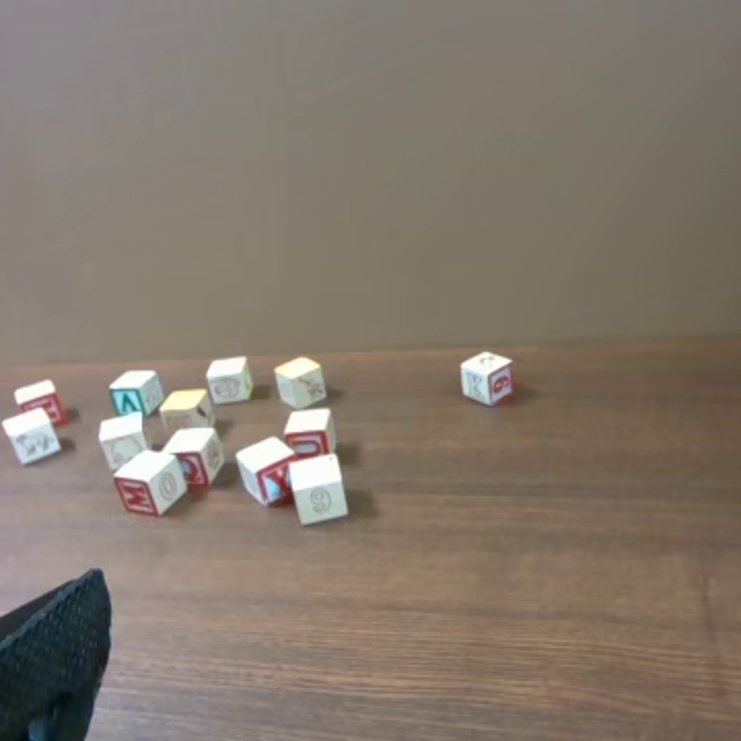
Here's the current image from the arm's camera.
how far in front of the tool tip is the plain-faced cube at (318, 474), along the approach
10.9 in.
lateral delta fingertips to the plain-faced cube at (318, 474)
Left by 2.8 in.
